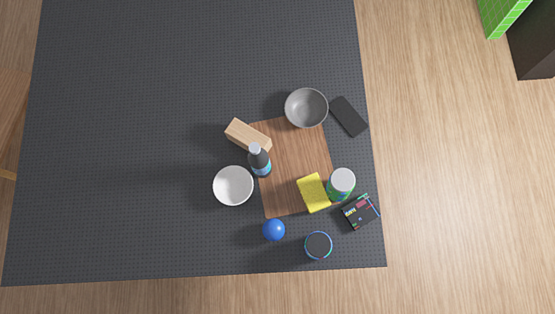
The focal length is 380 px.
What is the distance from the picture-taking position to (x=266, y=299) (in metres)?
1.671

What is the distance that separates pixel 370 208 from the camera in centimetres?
113.4

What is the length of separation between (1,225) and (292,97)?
5.232ft

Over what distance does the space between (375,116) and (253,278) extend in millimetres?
973

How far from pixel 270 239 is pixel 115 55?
86.4 centimetres

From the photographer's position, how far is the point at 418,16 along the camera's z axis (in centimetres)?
202.6

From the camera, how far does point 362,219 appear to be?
3.694ft

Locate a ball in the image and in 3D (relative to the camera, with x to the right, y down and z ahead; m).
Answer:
(273,229), at (-0.010, 0.211, 1.093)

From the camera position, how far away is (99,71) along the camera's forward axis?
1.348m

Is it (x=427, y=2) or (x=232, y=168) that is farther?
(x=427, y=2)

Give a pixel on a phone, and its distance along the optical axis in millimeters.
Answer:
(347,116), 1239 millimeters

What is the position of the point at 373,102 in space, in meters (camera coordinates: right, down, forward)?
(0.481, -0.274, 1.902)

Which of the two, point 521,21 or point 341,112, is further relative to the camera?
point 521,21

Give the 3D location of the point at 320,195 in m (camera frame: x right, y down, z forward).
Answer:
(0.129, 0.117, 1.141)

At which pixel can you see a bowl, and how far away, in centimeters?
(233, 185), 120.1 centimeters

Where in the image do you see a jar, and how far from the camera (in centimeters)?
(340,184), 103.0 centimeters

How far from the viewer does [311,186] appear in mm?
1151

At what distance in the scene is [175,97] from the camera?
4.276ft

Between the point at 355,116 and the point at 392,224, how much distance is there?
2.341 feet

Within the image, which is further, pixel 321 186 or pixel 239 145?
pixel 239 145

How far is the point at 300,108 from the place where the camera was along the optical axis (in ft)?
4.134
